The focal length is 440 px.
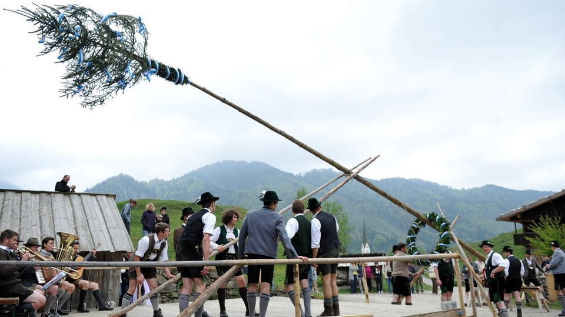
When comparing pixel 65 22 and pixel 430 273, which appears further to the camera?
pixel 430 273

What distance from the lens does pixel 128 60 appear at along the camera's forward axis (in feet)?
26.2

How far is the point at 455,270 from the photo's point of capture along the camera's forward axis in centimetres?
770

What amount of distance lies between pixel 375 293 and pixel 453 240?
1209 centimetres

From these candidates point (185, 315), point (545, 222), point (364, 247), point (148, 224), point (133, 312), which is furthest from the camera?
point (364, 247)

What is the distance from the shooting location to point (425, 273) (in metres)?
34.1

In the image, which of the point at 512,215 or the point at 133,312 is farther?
the point at 512,215

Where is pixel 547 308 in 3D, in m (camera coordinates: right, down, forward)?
(8.22, 4.65, 13.62)

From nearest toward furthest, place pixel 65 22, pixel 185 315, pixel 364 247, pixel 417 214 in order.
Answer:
pixel 185 315 → pixel 65 22 → pixel 417 214 → pixel 364 247

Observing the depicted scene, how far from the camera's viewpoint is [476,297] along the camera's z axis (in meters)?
14.4

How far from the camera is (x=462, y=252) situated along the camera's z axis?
29.2 ft

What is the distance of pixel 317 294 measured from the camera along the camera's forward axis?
1728 centimetres

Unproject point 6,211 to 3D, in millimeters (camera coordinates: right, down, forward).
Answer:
(-6402, 1227, 10180)

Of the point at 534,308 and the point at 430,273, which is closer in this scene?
the point at 534,308

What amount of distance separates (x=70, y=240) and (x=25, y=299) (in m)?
3.19

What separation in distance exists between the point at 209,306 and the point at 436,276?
5.48m

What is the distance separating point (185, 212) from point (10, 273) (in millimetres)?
2801

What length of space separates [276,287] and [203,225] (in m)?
11.8

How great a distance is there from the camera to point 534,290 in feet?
44.1

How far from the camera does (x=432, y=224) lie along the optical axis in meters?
11.1

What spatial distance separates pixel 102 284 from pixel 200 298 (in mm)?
6372

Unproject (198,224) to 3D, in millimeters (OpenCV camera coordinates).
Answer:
(-1240, 968, 6453)

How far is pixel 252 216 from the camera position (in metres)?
6.23
